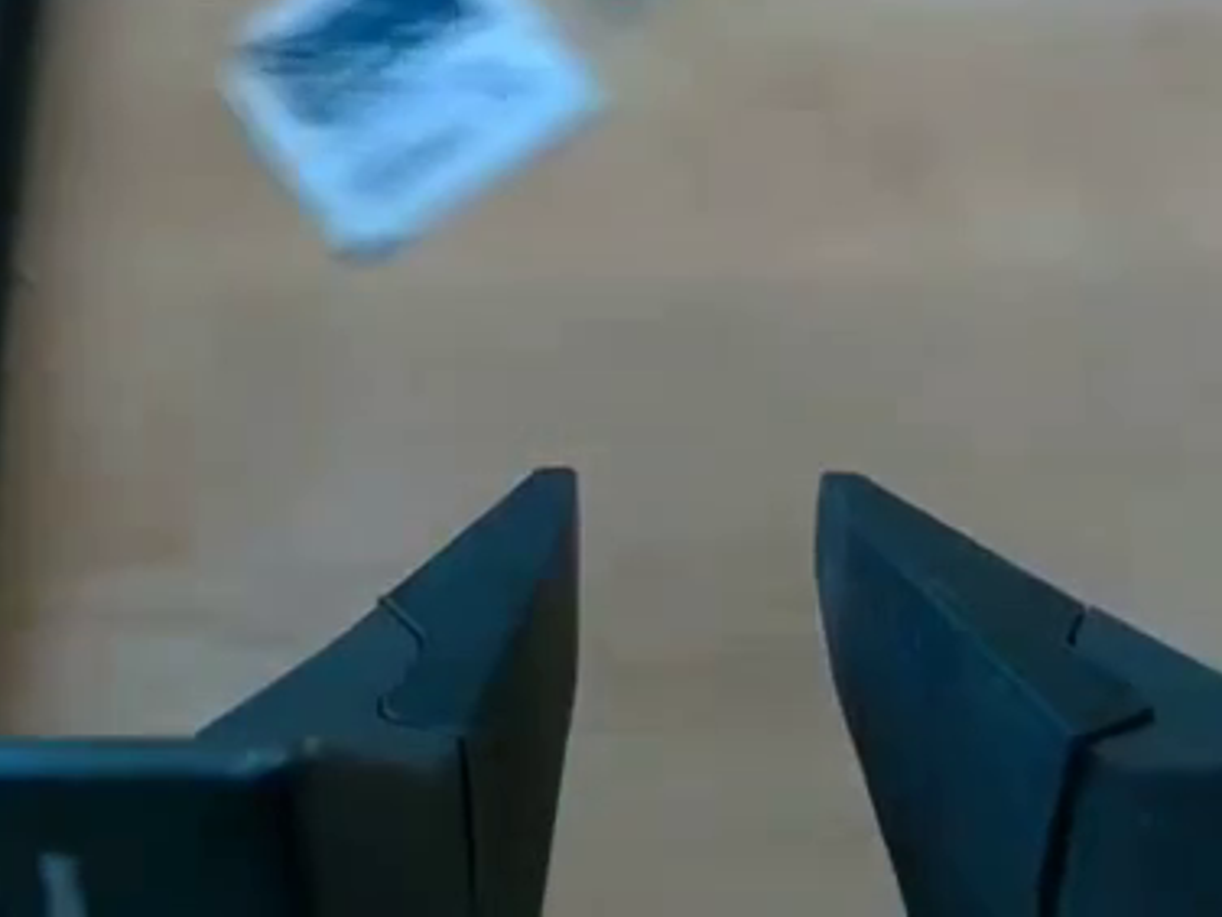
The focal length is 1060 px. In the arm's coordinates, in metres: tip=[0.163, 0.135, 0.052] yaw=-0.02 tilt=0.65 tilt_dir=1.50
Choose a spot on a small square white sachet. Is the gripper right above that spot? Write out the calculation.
Small square white sachet: at (404, 82)
Where the gripper would land: (667, 572)
Gap right in the image ~ -0.047 m
Gap up in the image ~ 0.085 m
Image right, in the arm's axes = (cos(yaw), sin(yaw)) = (cos(-0.02), sin(-0.02)) = (1.000, -0.020)
Image up, in the arm's axes = (-sin(yaw), cos(yaw)) = (0.020, 1.000)
Move = gap right * image right + gap up * image up = -0.047 * (1.000, -0.020) + 0.085 * (0.020, 1.000) = (-0.045, 0.086) m
Target = tip + move = (0.163, 0.135) + (-0.045, 0.086) = (0.118, 0.221) m
Distance to move = sqrt((-0.045)**2 + 0.086**2) = 0.097 m
Lined up (within 0.02 m)? 0.097 >= 0.02, so no
